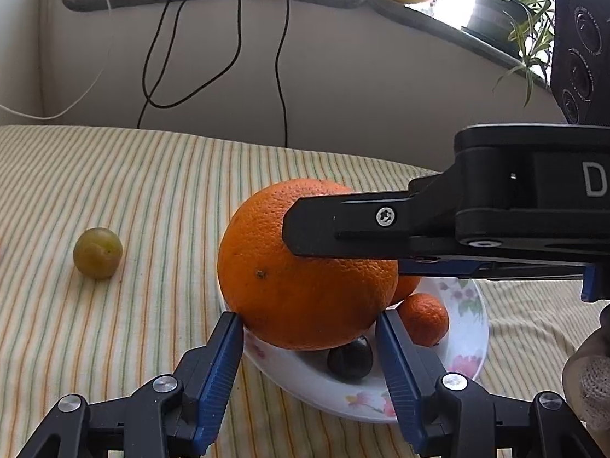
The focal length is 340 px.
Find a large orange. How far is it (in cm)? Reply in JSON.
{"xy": [296, 303], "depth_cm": 11.0}
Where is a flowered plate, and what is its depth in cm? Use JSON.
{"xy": [302, 373], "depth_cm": 15.5}
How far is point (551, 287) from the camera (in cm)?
30.7
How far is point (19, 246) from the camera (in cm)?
17.5
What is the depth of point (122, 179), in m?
0.253
